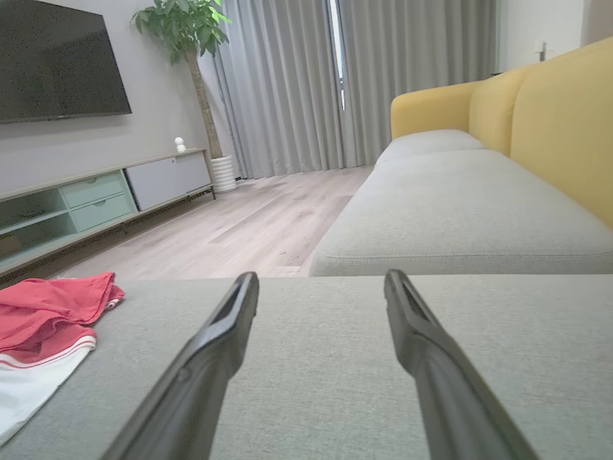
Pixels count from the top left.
**As seen in the photo, which lies farther from the camera: the surface at 507,83 or the surface at 102,180?**
surface at 102,180

**How far does the surface at 281,176 sit from the surface at 290,393? Give it in feet.**
12

**Depth estimate for the surface at 310,225, please. Give it in feet.**
6

**Judging from the image, how far is the surface at 102,180 from the surface at 225,222? Give it in feet.**
3

